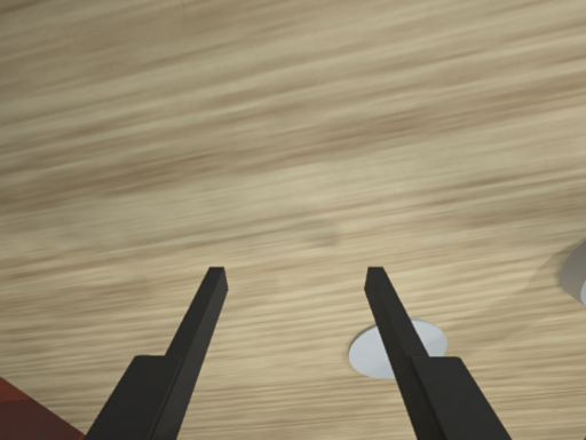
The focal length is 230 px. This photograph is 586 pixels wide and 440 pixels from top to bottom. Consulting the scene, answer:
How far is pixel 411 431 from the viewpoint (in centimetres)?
34.3

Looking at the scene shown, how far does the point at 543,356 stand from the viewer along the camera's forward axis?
25.3 centimetres

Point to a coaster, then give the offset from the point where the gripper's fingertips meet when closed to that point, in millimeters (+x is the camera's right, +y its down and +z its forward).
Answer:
(373, 353), offset (84, 104, 95)

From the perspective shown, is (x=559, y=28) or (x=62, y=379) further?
(x=62, y=379)

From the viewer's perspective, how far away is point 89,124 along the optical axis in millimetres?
139

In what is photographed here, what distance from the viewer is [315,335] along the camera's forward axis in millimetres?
235

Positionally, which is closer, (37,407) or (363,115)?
(363,115)

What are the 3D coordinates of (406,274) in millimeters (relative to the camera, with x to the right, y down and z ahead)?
(98, 47, 196)

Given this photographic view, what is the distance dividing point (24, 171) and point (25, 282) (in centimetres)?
11.4

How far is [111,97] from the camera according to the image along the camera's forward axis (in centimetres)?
13.3

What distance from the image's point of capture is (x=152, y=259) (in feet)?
0.620

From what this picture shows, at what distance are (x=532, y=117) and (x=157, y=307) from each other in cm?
31.8

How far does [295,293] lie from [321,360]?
0.107 metres

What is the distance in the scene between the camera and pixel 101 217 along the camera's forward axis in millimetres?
170

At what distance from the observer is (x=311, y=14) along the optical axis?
11.5cm

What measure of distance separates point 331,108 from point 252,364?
0.272 meters

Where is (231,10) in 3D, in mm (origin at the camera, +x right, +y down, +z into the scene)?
(-31, -104, 114)
